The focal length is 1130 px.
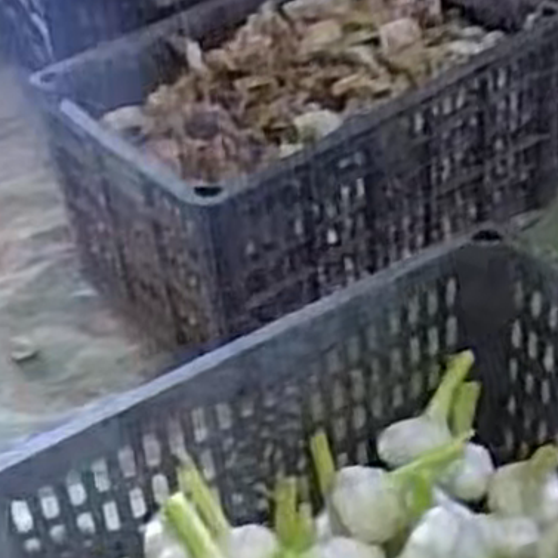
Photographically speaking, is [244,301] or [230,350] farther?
[244,301]

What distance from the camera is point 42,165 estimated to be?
137.0cm

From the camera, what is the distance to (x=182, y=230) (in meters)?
0.98

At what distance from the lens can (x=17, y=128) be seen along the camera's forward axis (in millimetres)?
1439

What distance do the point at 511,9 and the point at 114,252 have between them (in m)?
0.47

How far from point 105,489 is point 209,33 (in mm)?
596

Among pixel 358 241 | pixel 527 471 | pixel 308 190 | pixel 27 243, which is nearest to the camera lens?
pixel 527 471

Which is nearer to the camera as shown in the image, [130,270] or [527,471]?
[527,471]

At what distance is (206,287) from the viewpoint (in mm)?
1019

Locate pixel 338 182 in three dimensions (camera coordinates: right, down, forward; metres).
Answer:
(0.053, -0.086, 1.012)

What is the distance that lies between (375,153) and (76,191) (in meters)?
0.30

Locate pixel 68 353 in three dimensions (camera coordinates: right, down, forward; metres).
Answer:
(-0.208, 0.073, 1.117)

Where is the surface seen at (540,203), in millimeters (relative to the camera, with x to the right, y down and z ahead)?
(282, -81, 1217)

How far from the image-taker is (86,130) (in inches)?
41.47

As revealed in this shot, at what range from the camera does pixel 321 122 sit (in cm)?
103.2

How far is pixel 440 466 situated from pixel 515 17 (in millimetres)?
534

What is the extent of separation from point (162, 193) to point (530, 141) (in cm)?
41.0

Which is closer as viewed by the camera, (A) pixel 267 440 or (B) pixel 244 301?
(A) pixel 267 440

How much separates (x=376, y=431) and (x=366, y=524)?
78mm

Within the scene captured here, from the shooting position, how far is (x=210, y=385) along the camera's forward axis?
2.481 feet

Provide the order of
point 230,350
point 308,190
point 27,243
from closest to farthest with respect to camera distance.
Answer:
point 230,350 → point 308,190 → point 27,243

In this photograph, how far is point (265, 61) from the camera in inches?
44.89

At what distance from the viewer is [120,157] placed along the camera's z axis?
1.02m
